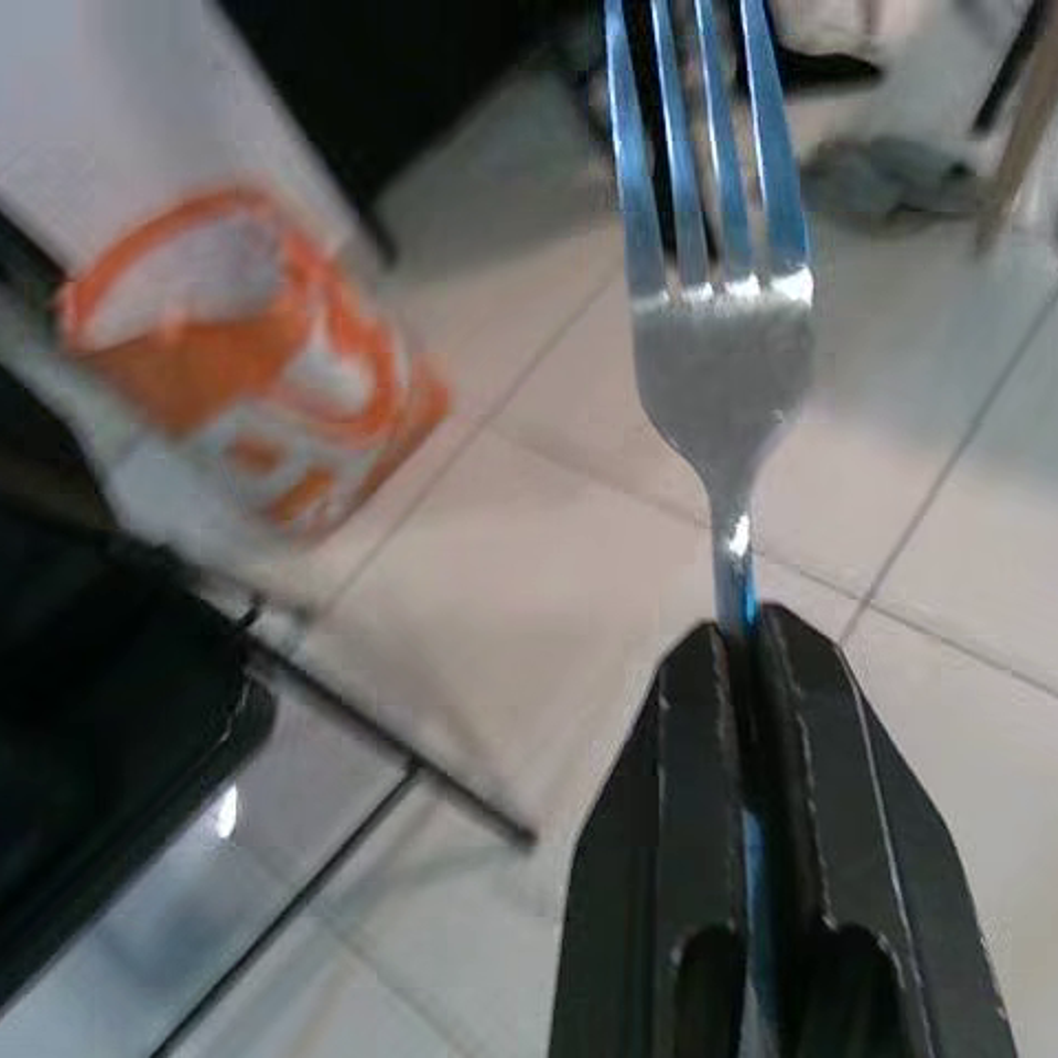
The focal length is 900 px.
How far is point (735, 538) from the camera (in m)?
0.11
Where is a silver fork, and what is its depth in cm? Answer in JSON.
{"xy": [719, 331], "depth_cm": 11.6}
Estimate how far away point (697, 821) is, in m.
0.07
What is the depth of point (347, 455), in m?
1.00
